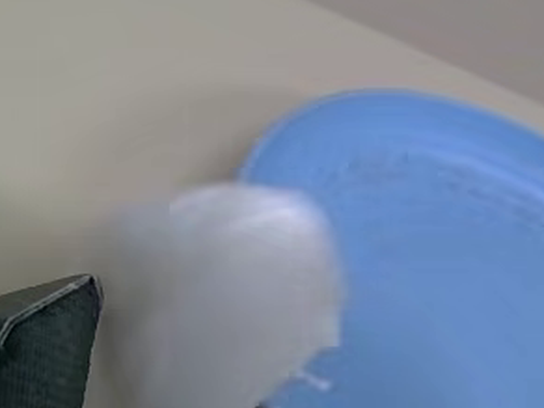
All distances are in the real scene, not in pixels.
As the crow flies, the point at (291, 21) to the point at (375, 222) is 0.142 m.
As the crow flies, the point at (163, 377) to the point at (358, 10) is 0.316 m.
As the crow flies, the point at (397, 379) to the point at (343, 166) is 0.077 m.
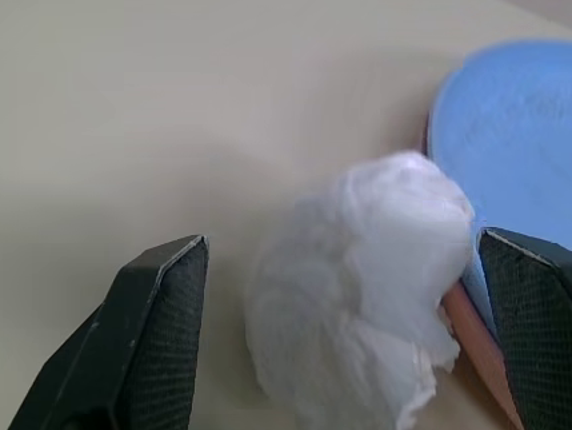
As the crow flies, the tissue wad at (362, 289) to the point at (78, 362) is 0.048 m.
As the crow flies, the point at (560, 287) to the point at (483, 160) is 0.131 m.
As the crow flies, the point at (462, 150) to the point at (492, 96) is 0.033 m.
